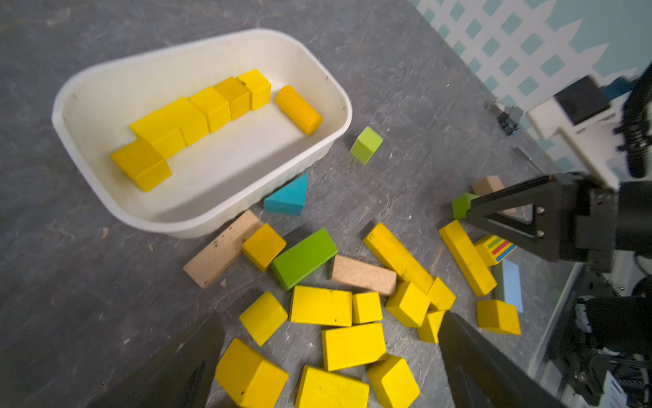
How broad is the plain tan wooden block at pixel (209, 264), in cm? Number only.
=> 2.7
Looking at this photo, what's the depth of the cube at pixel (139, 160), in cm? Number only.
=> 20.4
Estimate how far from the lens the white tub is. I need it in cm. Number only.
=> 26.9
